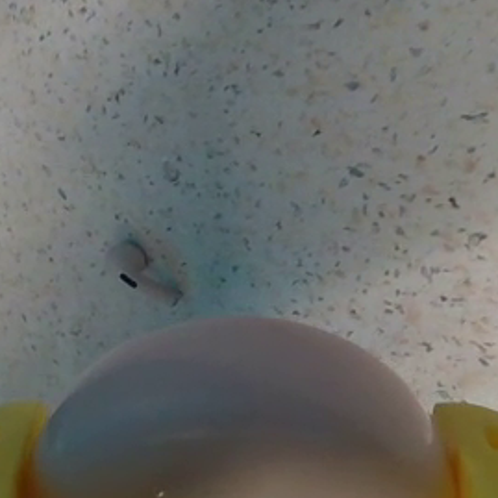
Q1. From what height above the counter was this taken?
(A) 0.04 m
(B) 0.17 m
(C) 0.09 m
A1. B

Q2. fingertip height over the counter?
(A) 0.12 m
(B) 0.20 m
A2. A

